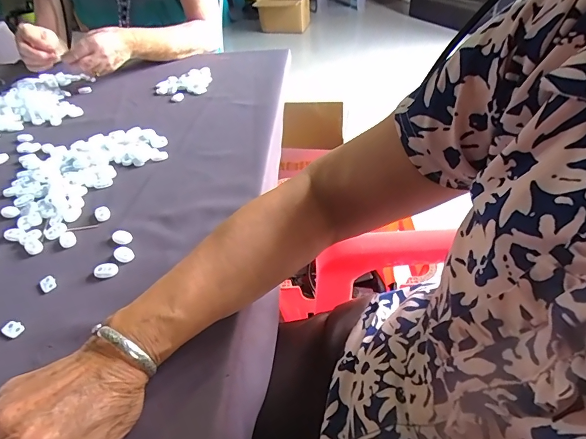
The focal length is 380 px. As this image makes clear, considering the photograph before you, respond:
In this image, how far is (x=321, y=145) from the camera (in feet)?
3.807

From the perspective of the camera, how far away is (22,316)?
354 mm

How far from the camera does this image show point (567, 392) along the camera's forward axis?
0.502 ft

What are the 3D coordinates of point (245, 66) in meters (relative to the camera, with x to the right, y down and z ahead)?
(-0.097, -0.310, 0.776)

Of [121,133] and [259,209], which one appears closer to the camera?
[259,209]

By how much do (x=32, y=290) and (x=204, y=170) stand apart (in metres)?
0.236

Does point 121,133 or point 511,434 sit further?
point 121,133

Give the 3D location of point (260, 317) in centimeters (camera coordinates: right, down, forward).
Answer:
(-3.4, 10.4, 40.7)

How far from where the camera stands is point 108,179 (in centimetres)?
50.4

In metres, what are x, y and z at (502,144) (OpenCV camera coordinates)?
(0.130, -0.047, 0.238)

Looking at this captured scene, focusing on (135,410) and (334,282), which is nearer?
(135,410)

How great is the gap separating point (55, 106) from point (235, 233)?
21.98 inches

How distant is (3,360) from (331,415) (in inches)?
10.98

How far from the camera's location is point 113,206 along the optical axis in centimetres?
46.5

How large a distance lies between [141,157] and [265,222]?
0.284 meters

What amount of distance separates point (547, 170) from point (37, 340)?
0.402m

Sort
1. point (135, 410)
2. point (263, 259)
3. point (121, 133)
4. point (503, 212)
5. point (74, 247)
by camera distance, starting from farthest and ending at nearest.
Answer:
1. point (121, 133)
2. point (74, 247)
3. point (263, 259)
4. point (135, 410)
5. point (503, 212)

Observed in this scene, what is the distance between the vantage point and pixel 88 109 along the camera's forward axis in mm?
667

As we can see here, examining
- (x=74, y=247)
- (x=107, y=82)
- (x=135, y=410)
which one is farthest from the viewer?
(x=107, y=82)

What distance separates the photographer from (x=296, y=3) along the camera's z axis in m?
2.536

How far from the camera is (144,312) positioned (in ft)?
0.957

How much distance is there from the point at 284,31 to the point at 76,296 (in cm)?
258.5

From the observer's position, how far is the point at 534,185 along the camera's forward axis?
0.658 feet
